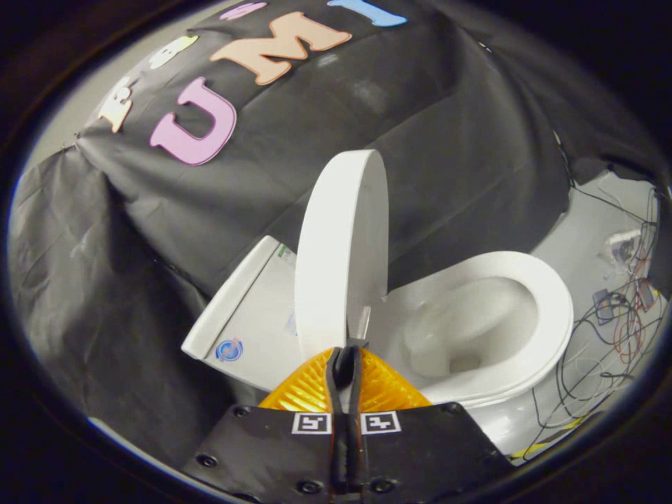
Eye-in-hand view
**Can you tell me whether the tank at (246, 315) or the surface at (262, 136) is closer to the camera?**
the tank at (246, 315)

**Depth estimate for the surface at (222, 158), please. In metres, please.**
about 0.597 m

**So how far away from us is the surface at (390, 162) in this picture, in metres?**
about 0.605 m

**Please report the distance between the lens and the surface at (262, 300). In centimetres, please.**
about 41.3 cm

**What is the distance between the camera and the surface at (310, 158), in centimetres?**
about 60.6 cm

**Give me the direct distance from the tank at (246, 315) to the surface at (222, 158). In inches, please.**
about 21.7 in

